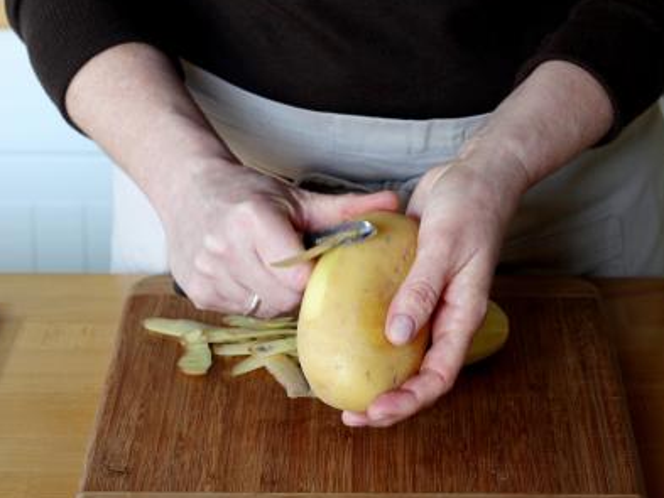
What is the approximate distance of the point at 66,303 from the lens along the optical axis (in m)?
1.18

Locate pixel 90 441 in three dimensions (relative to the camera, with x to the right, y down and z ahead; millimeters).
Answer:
(-147, 117, 959)

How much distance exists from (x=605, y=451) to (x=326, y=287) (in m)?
0.19

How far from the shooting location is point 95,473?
918mm

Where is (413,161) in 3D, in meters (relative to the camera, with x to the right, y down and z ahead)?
(0.06, -0.07, 1.23)

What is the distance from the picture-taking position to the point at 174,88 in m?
1.11

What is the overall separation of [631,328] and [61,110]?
1.47ft

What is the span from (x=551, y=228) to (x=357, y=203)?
34 cm

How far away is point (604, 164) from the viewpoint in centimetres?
129

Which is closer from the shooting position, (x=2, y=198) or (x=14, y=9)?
(x=14, y=9)

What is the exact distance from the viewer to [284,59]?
1237 mm

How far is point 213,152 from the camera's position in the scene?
3.42 feet

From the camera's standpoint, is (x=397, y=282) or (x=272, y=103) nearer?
(x=397, y=282)

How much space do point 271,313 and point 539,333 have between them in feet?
0.65

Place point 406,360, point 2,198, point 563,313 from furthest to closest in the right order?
point 2,198
point 563,313
point 406,360

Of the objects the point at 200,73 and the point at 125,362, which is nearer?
the point at 125,362

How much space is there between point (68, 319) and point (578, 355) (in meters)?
0.37

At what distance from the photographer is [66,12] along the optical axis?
3.80ft

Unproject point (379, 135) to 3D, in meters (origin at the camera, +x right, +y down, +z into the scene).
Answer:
(0.04, -0.09, 1.22)

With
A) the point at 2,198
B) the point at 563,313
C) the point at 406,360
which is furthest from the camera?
the point at 2,198

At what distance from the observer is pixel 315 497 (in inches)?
35.0

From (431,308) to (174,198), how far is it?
0.21 meters

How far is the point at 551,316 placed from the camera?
3.64ft
